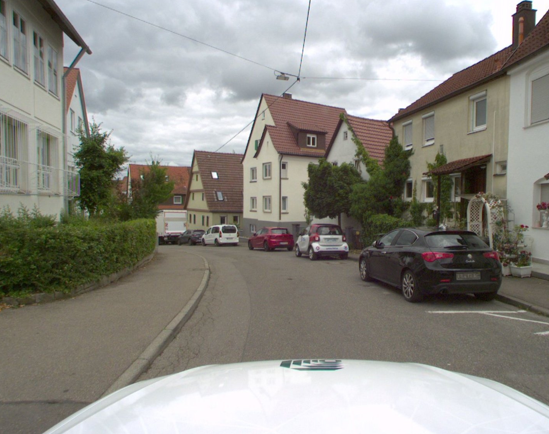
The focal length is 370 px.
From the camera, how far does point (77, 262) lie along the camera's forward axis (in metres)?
7.38

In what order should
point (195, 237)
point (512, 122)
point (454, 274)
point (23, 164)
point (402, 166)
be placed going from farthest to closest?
point (195, 237) > point (402, 166) > point (23, 164) > point (512, 122) > point (454, 274)

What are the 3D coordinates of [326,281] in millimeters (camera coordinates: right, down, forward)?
(1373, 1622, 9467)

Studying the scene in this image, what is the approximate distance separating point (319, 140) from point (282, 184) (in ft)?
18.9

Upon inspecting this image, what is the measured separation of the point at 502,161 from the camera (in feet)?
37.7

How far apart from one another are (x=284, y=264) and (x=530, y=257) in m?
7.86

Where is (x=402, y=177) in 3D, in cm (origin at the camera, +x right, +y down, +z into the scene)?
(609, -184, 1717)

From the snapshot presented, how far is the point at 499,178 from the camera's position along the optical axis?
1152 centimetres

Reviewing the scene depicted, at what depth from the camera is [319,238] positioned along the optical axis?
15.6 meters

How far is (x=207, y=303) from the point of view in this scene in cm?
738

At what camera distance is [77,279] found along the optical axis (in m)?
7.32

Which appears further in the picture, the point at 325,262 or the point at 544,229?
the point at 325,262

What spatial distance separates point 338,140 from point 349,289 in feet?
58.8

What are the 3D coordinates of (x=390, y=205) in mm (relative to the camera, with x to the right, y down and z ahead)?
(5679, -525, 17762)

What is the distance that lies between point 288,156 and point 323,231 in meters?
16.7

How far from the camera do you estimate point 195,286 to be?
8577 millimetres

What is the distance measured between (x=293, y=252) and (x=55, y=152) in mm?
11764

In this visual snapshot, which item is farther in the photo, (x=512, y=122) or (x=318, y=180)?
(x=318, y=180)

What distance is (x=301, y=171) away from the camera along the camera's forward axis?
3217 cm

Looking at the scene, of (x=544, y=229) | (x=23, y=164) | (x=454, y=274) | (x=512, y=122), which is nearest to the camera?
(x=454, y=274)

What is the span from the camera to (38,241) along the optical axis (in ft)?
21.5

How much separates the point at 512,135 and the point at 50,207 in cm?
1523

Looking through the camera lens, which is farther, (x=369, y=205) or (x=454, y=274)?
(x=369, y=205)
